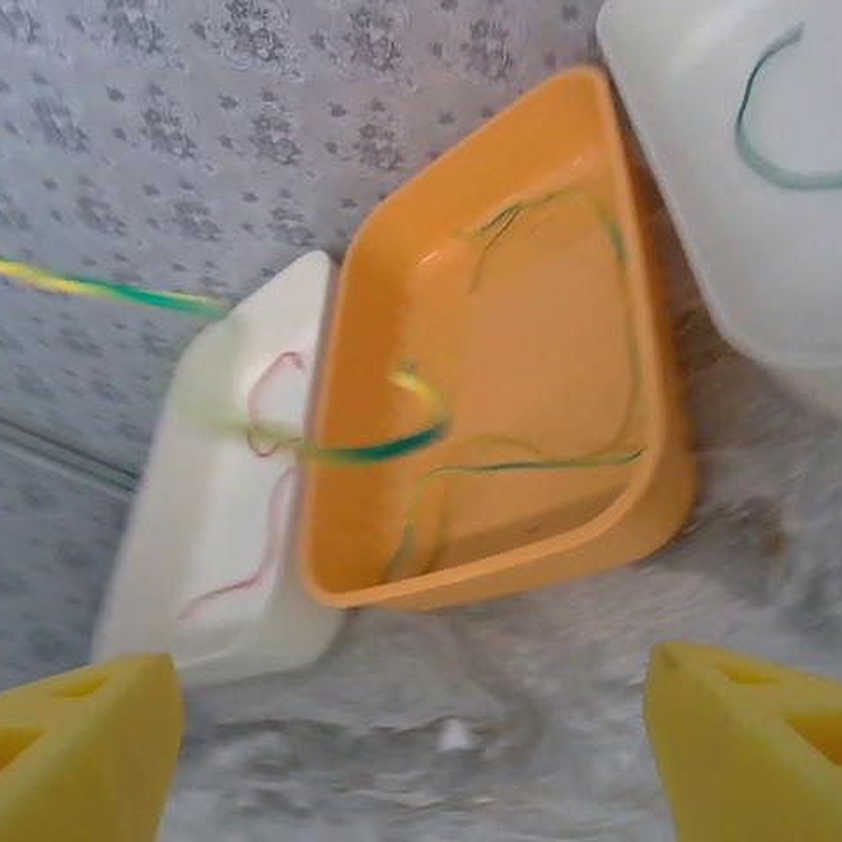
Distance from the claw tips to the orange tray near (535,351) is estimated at 39.1 centimeters.
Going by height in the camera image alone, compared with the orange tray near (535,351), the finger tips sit lower.
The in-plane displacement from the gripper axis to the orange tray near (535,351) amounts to 9.0 centimeters to the right and 8.3 centimeters down.
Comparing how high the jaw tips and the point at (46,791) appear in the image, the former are higher.
